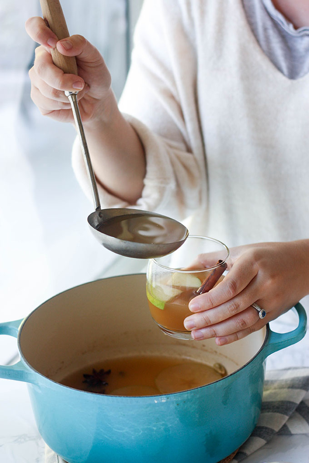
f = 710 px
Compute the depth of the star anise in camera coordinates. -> ~76.4 centimeters
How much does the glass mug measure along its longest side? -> ~9.9 centimeters
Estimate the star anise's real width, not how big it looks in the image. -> ~2.8 centimeters
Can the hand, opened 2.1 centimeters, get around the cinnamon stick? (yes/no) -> Yes
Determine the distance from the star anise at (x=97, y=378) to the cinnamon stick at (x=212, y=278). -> ~18.0 centimeters
